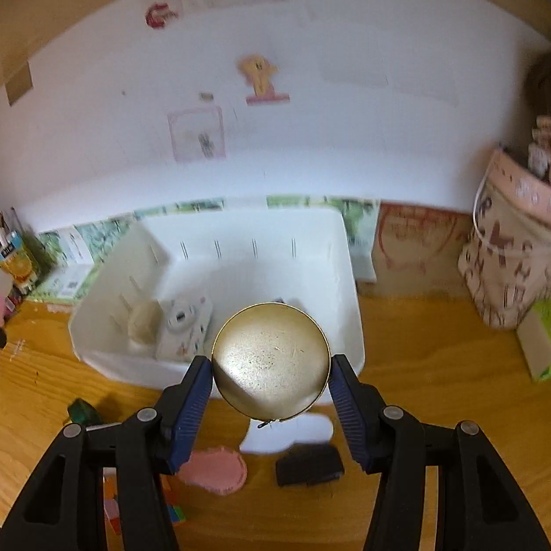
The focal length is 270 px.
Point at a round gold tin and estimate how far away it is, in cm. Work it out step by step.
Position in the image: (270, 361)
Edges: (262, 303), (280, 421)
Span in pixels = √((280 - 262)² + (421 - 303)²) = 119 px
Actual span ≈ 5.4 cm
Distance from the camera = focal length × actual span / span in pixels = 270 × 5.4 / 119 = 12.3 cm
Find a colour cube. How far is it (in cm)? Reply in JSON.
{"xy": [175, 512], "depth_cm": 17.3}
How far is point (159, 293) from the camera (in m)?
0.387
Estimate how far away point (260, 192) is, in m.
0.346
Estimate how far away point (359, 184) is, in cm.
32.1
